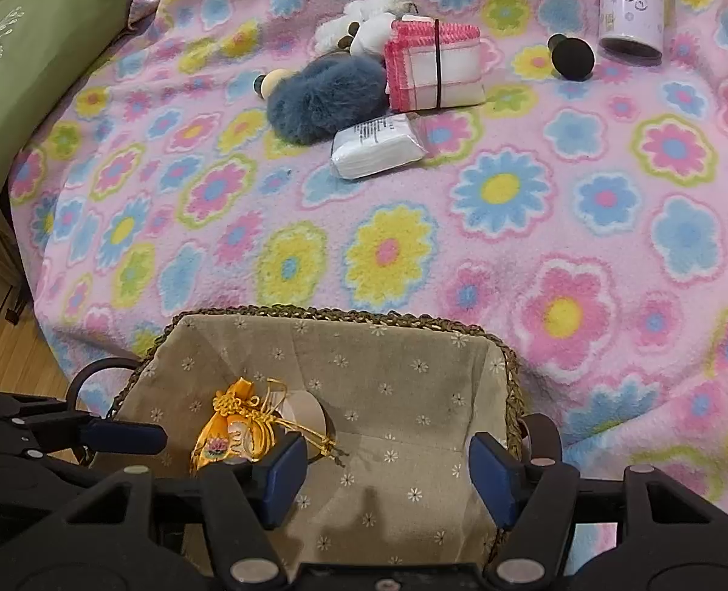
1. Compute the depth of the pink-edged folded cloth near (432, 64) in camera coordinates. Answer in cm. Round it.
32 centimetres
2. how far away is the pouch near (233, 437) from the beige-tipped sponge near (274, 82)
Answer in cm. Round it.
32 centimetres
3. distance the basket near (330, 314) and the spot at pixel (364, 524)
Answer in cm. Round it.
13 centimetres
